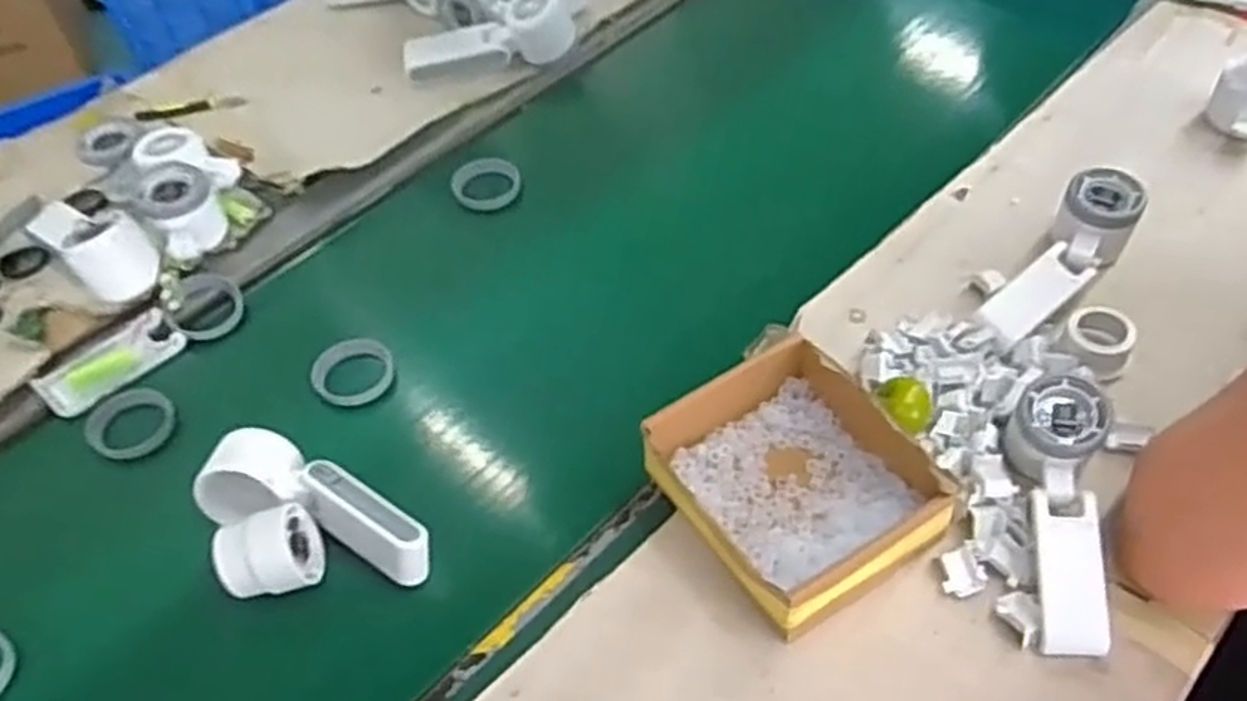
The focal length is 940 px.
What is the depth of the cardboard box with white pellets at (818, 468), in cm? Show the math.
Opposite edges: (711, 379), (878, 582)
Real size ≈ 17.0 cm
Apparent size = √((878 - 711)² + (582 - 379)²) = 263 px
Depth = focal length × real size / apparent size = 940 × 17.0 / 263 = 60.8 cm
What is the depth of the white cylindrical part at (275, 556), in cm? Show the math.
Opposite edges: (211, 550), (326, 550)
Real size ≈ 7.4 cm
Apparent size = 326 - 211 = 115 px
Depth = focal length × real size / apparent size = 940 × 7.4 / 115 = 60.5 cm
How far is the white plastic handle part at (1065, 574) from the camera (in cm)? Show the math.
Opposite edges: (1079, 494), (1088, 658)
Real size ≈ 10.1 cm
Apparent size = √((1088 - 1079)² + (658 - 494)²) = 164 px
Depth = focal length × real size / apparent size = 940 × 10.1 / 164 = 57.9 cm
